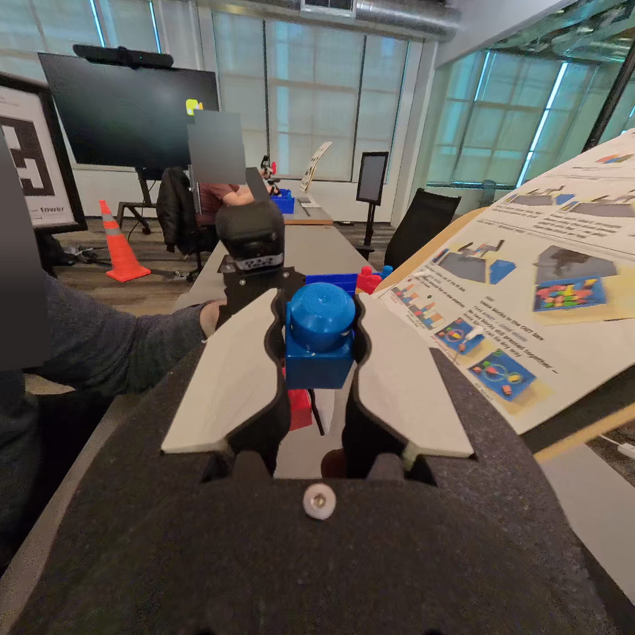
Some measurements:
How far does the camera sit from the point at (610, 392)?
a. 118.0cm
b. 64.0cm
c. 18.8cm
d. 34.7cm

c

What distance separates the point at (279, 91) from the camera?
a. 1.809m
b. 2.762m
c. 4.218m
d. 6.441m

c

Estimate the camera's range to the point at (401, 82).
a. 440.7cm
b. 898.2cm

a

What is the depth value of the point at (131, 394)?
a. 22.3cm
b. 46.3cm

b

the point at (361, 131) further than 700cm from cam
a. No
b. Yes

a

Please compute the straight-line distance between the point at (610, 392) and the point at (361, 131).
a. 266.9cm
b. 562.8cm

b

